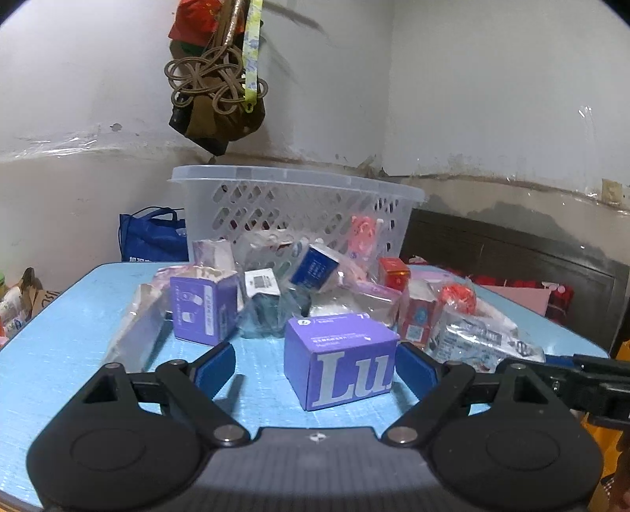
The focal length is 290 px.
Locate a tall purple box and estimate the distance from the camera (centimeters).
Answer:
[204,311], 19.1 centimeters

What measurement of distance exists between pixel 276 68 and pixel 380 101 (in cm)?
60.7

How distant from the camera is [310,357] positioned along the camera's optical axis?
13.2 centimetres

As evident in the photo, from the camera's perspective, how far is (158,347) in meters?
0.184

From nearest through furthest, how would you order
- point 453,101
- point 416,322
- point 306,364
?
1. point 306,364
2. point 416,322
3. point 453,101

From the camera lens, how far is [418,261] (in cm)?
112.4

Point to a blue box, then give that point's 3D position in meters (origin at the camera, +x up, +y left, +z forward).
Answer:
(315, 269), at (0.007, -0.001, 0.219)

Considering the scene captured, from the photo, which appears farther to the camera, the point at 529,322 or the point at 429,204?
the point at 429,204

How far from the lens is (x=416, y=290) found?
0.719 ft

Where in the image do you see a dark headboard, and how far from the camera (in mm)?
(511,251), 887 mm

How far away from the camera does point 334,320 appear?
0.544 ft

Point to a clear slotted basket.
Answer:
[295,209]

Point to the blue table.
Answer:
(58,334)

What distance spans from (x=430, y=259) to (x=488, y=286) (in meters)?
0.318

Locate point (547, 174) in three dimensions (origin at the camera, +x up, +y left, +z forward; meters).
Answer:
(0.384, -0.862, 0.774)

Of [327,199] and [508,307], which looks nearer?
[327,199]

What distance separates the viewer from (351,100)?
118.3 centimetres

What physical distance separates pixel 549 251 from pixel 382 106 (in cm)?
105.3

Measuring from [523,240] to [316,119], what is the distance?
3.124 ft

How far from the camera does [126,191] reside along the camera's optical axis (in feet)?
2.511

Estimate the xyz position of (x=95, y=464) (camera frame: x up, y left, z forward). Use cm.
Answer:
(-3.7, 4.3, 3.7)

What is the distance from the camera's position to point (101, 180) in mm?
700
